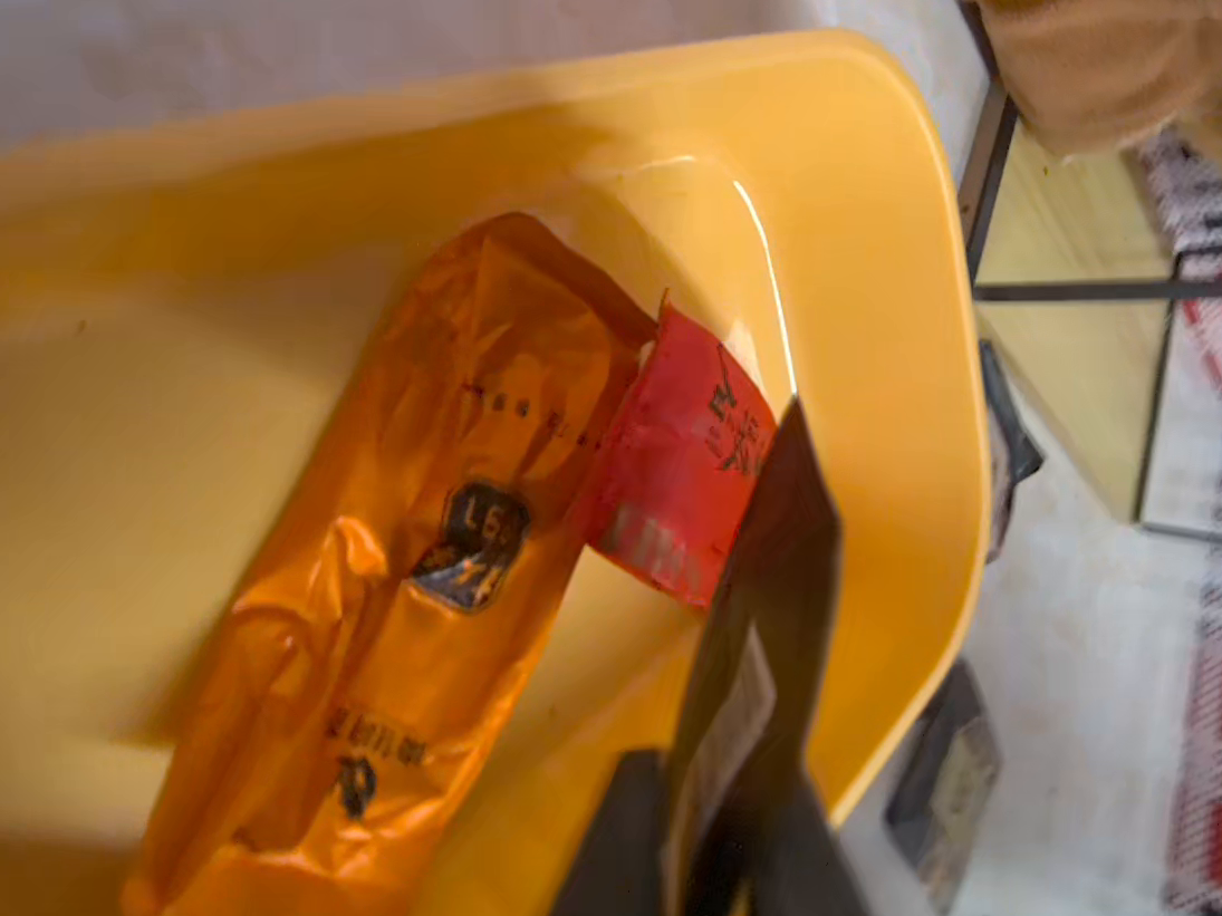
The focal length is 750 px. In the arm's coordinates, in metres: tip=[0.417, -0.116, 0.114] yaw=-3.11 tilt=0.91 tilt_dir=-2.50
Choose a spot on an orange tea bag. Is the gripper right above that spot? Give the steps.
Orange tea bag: at (386, 626)
Going straight down, the gripper lands at: (418, 636)
Offset right in the image ≈ -0.005 m
Offset up in the image ≈ 0.002 m
Image right, in the arm's axes = (cos(yaw), sin(yaw)) = (cos(-3.11), sin(-3.11)) = (-1.000, -0.032)
Image up, in the arm's axes = (-sin(yaw), cos(yaw)) = (0.032, -1.000)
Move = offset right * image right + offset up * image up = -0.005 * (-1.000, -0.032) + 0.002 * (0.032, -1.000) = (0.005, -0.002) m
Goal = tip + move = (0.417, -0.116) + (0.005, -0.002) = (0.422, -0.118) m
Length of the move = sqrt(0.005^2 + (-0.002)^2) = 0.005 m
Lined up (within 0.02 m)? 0.005 < 0.02, so yes
